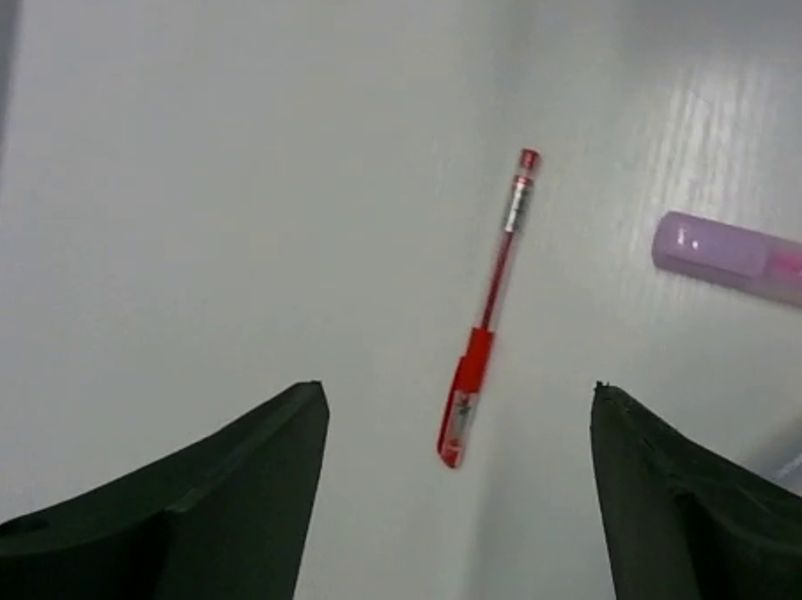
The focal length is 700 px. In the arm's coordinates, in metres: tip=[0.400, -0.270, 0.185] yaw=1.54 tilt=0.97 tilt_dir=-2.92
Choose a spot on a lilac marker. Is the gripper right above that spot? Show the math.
Lilac marker: pixel (772, 268)
Going straight down, the gripper lands at: (596, 376)
Offset right in the image ~ 0.074 m
Offset up in the image ~ 0.043 m
Image right, in the arm's axes = (cos(yaw), sin(yaw)) = (cos(1.54), sin(1.54)) = (0.031, 1.000)
Image up, in the arm's axes = (-sin(yaw), cos(yaw)) = (-1.000, 0.031)
Move = offset right * image right + offset up * image up = 0.074 * (0.031, 1.000) + 0.043 * (-1.000, 0.031) = (-0.041, 0.075) m
Goal = tip + move = (0.400, -0.270) + (-0.041, 0.075) = (0.359, -0.195) m
Length of the move = sqrt((-0.041)**2 + 0.075**2) = 0.085 m
Lined up (within 0.02 m)? 0.085 >= 0.02, so no
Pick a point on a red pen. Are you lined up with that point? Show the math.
Red pen: pixel (473, 361)
Going straight down, the gripper lands at: (596, 376)
Offset right in the image ~ -0.055 m
Offset up in the image ~ 0.006 m
Image right, in the arm's axes = (cos(yaw), sin(yaw)) = (cos(1.54), sin(1.54)) = (0.031, 1.000)
Image up, in the arm's axes = (-sin(yaw), cos(yaw)) = (-1.000, 0.031)
Move = offset right * image right + offset up * image up = -0.055 * (0.031, 1.000) + 0.006 * (-1.000, 0.031) = (-0.008, -0.055) m
Goal = tip + move = (0.400, -0.270) + (-0.008, -0.055) = (0.392, -0.325) m
Length of the move = sqrt((-0.008)**2 + (-0.055)**2) = 0.056 m
Lined up (within 0.02 m)? 0.056 >= 0.02, so no
